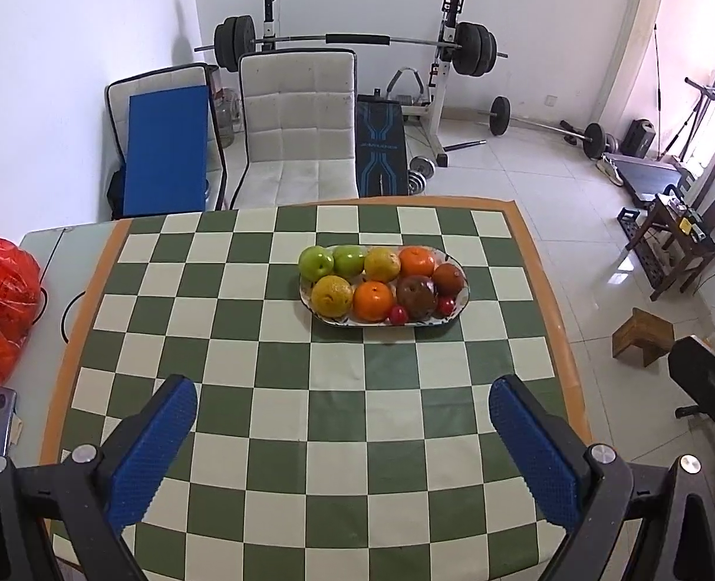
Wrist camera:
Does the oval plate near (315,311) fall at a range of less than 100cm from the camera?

Yes.

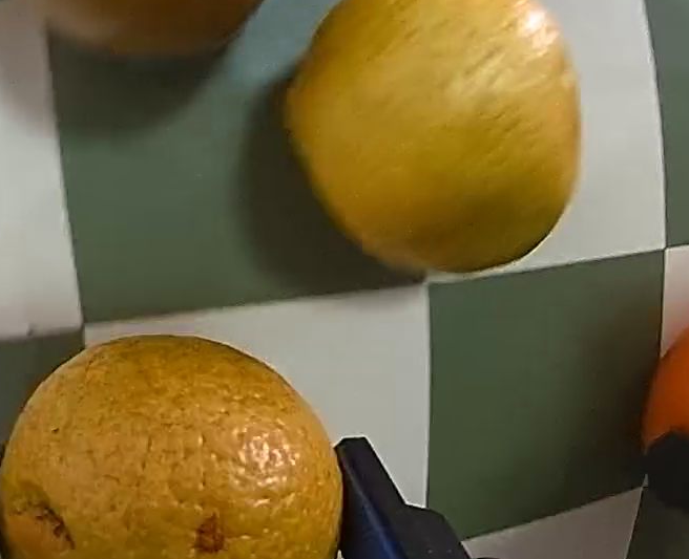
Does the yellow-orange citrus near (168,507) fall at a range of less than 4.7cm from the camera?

No.

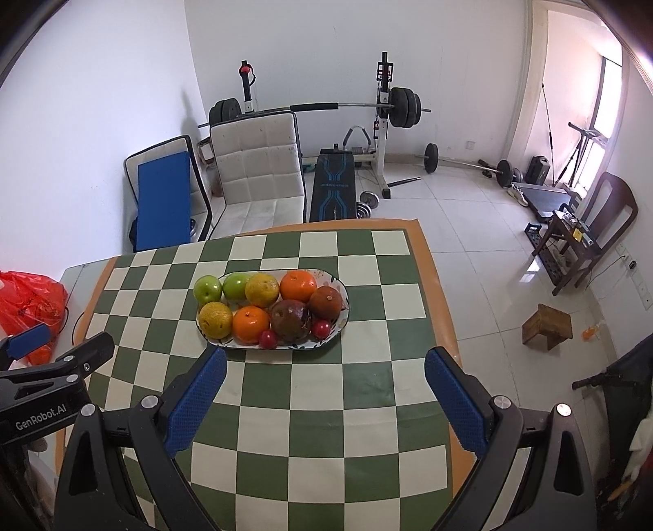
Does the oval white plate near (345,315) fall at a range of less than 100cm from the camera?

Yes.

